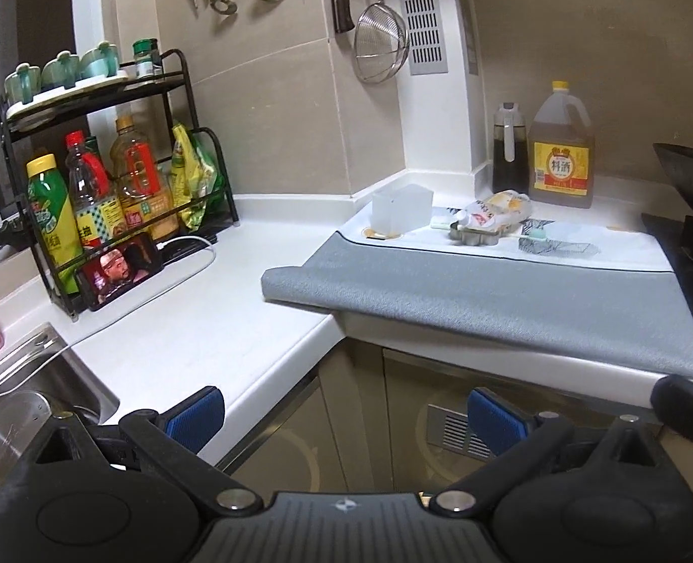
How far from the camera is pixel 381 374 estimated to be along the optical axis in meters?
0.472

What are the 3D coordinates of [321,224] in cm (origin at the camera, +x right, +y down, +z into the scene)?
(-4.5, -10.4, 67.8)

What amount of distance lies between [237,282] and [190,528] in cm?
50.4

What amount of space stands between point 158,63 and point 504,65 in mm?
752

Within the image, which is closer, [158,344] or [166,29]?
[158,344]

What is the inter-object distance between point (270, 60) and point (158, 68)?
0.275 metres

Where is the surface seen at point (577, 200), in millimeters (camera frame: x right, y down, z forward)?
(462, -168, 634)

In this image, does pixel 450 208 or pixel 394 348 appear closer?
pixel 394 348

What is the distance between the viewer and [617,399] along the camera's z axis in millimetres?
271

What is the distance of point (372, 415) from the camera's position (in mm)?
525

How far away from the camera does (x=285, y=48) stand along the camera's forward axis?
55.0cm

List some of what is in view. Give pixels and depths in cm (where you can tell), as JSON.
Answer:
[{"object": "crumpled wrapper", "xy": [497, 211], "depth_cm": 53.5}, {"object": "clear plastic box", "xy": [401, 208]}, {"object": "grey mat", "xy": [484, 286], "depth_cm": 41.3}, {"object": "oil jug", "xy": [562, 147], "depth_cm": 60.5}, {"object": "worktop", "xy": [197, 310], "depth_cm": 47.3}]

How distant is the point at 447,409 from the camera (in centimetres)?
43.4

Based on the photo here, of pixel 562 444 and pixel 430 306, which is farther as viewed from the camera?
pixel 430 306

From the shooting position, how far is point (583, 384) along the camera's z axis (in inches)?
11.33

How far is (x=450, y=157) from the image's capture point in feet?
2.372

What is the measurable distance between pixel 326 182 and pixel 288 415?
1.352 ft

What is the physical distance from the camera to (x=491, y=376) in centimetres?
36.9
